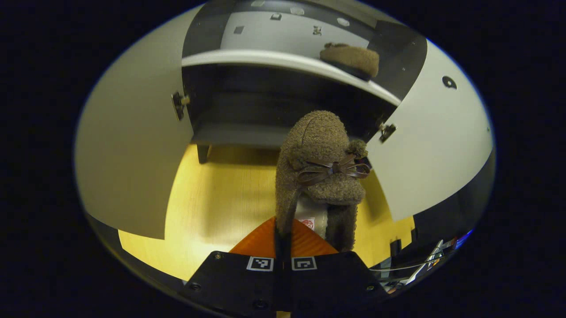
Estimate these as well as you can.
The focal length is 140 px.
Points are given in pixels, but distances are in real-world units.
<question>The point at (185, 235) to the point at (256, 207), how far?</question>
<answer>I get 22.1 centimeters.</answer>
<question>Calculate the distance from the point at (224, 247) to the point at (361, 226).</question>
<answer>Around 41.6 centimeters.</answer>
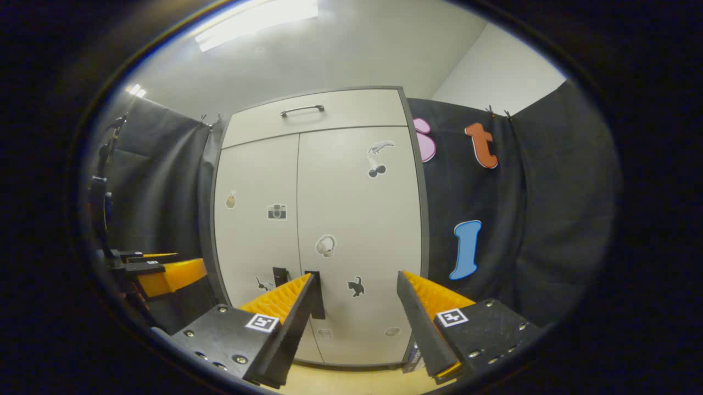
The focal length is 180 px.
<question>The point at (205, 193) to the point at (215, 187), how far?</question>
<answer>I get 39.4 centimeters.</answer>
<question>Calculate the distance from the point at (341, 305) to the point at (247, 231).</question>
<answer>Around 26.5 centimeters.</answer>
